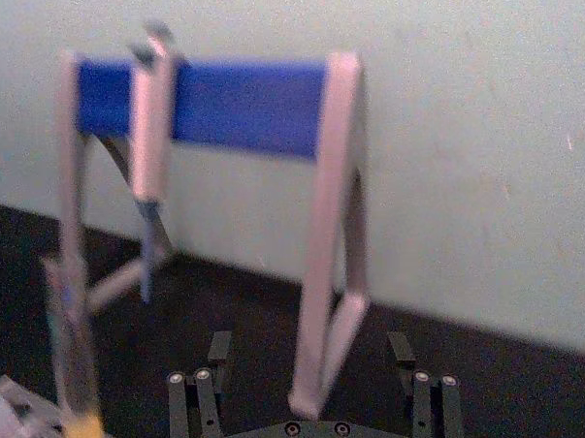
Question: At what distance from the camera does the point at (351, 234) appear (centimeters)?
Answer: 36.9 cm.

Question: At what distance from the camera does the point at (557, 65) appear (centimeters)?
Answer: 29.8 cm.

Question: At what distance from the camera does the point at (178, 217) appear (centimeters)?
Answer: 53.5 cm.

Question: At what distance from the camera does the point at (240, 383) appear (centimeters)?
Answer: 34.6 cm.

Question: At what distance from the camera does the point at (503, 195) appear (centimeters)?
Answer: 35.2 cm.

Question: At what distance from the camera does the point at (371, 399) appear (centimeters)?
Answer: 32.8 cm.

